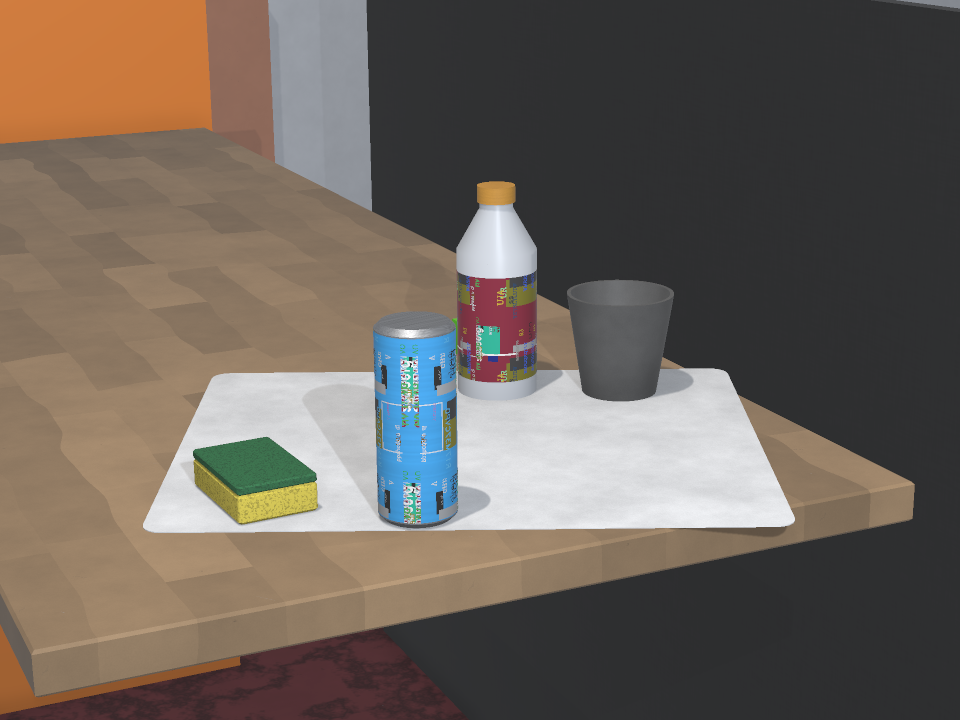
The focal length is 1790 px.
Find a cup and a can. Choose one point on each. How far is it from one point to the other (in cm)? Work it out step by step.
Cup: at (619, 336), depth: about 138.7 cm
Can: at (416, 418), depth: about 113.5 cm
Offset in the image plane: about 15.9 cm
Depth offset = 138.7 - 113.5 = 25.2 cm
Straight-line distance = sqrt(offset in the image plane^2 + depth offset^2) = sqrt(15.9^2 + 25.2^2) = 29.8 cm
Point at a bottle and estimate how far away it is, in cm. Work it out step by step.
Pixel: (496, 300)
Edges: (496, 181), (496, 400)
Size in pixels = 400 - 181 = 219 px
Physical size: about 17.3 cm
Distance from the camera = focal length * physical size / size in pixels = 1790 * 17.3 / 219 = 141.4 cm
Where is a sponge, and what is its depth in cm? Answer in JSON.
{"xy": [255, 480], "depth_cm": 117.2}
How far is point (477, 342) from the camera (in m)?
1.407
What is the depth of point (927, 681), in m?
1.709
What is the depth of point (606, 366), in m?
1.401
